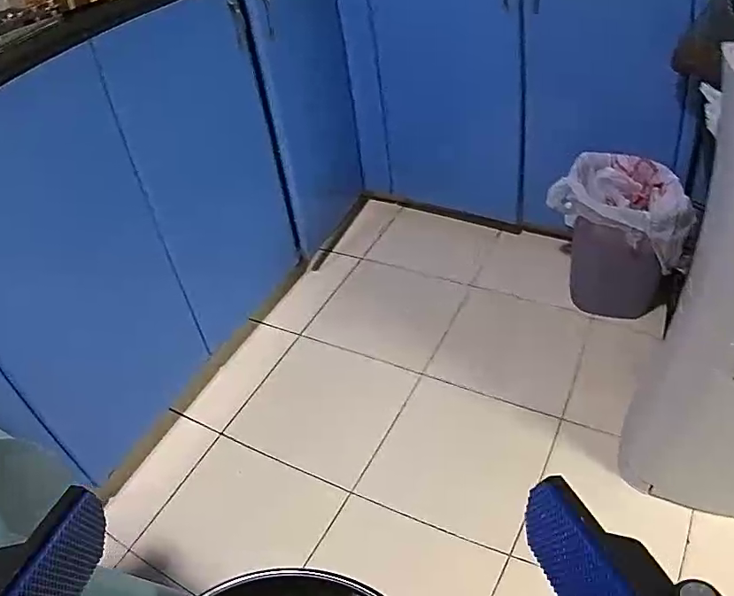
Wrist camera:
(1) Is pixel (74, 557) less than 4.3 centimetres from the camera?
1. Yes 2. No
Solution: 2
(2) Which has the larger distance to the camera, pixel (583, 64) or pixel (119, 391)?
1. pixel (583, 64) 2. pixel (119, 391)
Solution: 1
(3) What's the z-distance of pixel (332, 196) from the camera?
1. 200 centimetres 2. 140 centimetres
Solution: 2
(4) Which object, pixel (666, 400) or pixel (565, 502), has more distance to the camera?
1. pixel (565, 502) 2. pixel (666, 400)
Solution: 2
